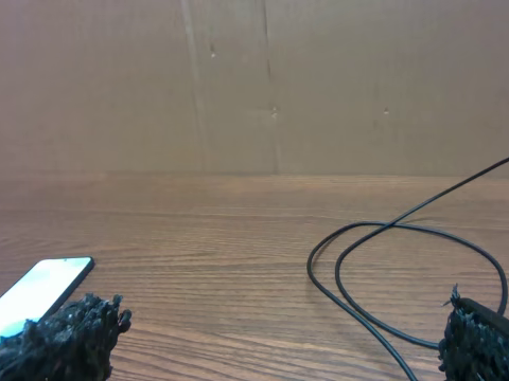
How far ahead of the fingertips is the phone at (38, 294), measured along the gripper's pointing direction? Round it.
23 cm from the fingertips.
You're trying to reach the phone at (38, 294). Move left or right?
Left, I think.
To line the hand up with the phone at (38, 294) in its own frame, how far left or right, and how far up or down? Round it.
It's 28 cm left and 20 cm down.
